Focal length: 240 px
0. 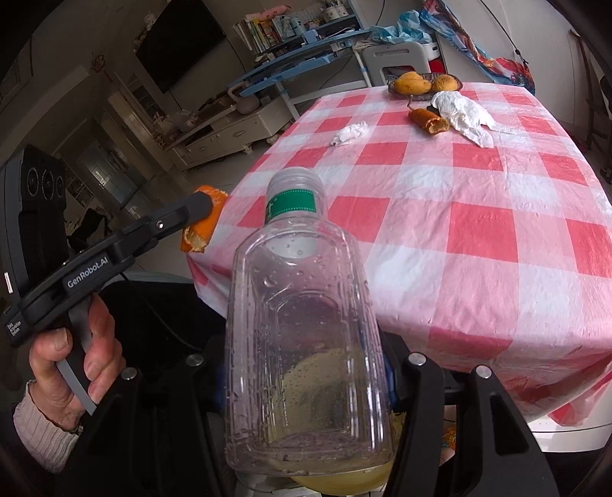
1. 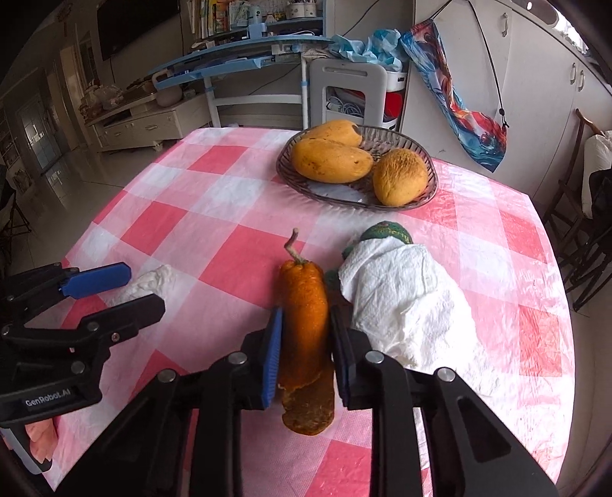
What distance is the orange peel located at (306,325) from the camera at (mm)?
104

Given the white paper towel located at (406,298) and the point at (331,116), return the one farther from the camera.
point at (331,116)

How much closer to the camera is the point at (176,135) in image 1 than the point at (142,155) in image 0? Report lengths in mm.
2235

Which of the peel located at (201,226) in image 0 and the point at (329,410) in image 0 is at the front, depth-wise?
point at (329,410) in image 0

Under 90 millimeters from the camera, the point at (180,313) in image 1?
no

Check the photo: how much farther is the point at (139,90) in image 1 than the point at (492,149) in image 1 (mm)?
303

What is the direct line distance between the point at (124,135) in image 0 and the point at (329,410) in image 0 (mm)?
5018

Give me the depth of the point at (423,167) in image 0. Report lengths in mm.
202

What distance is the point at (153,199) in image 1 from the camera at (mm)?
201

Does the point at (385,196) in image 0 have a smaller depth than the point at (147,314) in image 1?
no

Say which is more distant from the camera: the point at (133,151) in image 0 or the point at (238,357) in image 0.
point at (133,151) in image 0

